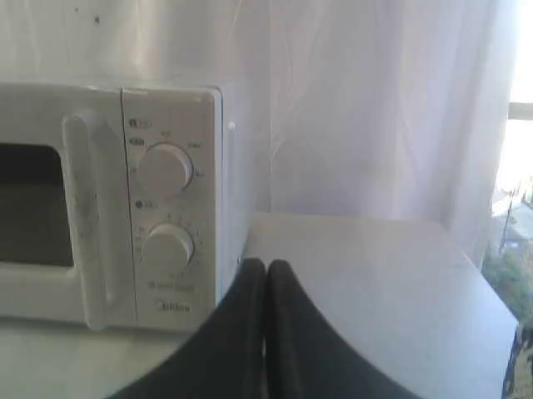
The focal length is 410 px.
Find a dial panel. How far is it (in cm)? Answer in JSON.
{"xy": [166, 208], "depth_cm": 35.1}
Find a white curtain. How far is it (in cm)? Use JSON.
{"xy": [358, 99], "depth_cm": 67.5}
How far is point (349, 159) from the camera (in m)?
0.708
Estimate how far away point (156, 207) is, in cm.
35.2
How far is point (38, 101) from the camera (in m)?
0.334
